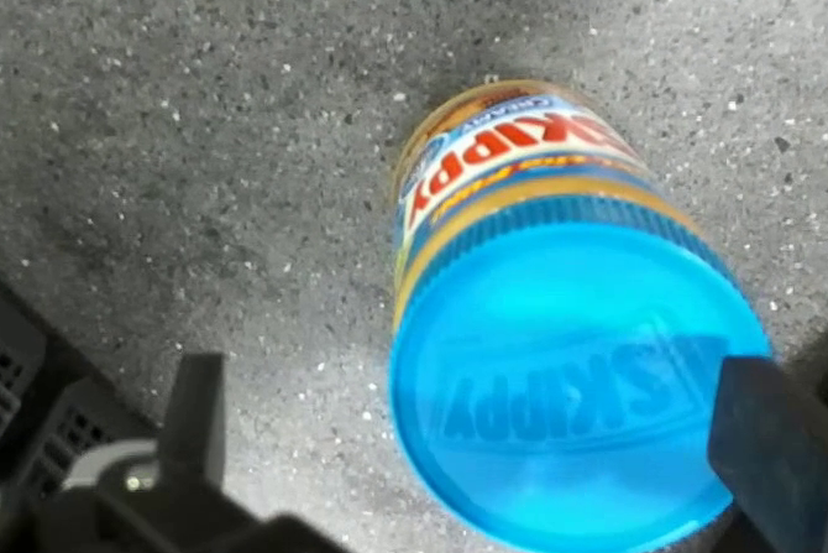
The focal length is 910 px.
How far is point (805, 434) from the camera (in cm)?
13.1
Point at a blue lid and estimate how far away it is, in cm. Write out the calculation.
Position in the image: (576, 319)
Endpoints: (528, 549), (619, 208)
Size in pixels = √((619 − 528)² + (549 − 208)²) = 353 px
Actual size ≈ 6.8 cm
Depth = focal length × actual size / size in pixels = 910 × 6.8 / 353 = 17.5 cm
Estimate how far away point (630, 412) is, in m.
0.17
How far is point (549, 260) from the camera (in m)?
0.16
